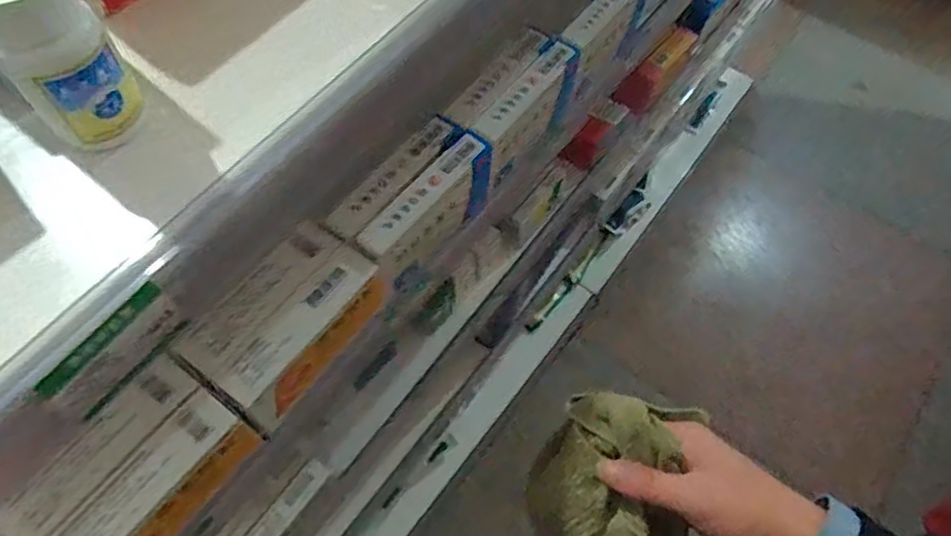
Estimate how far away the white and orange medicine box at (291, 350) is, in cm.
47.1
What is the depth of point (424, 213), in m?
0.51
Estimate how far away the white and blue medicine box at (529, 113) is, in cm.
57.7
